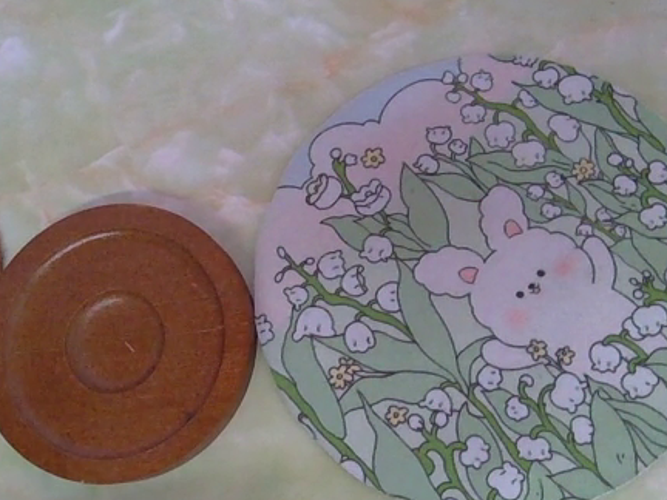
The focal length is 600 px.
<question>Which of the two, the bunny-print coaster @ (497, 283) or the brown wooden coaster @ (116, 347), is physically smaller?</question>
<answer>the brown wooden coaster</answer>
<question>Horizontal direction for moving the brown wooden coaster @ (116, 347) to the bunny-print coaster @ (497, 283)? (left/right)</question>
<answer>right</answer>
